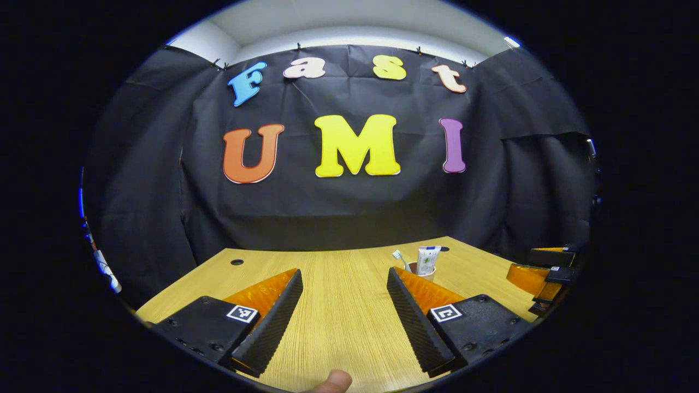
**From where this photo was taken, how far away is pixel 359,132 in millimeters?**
approx. 597 millimetres

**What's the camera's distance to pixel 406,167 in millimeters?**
approx. 636 millimetres

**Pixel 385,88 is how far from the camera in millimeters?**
approx. 588 millimetres

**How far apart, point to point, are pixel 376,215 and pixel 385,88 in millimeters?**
approx. 607 millimetres

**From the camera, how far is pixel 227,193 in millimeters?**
approx. 526 millimetres

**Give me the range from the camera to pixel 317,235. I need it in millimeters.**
approx. 602 millimetres

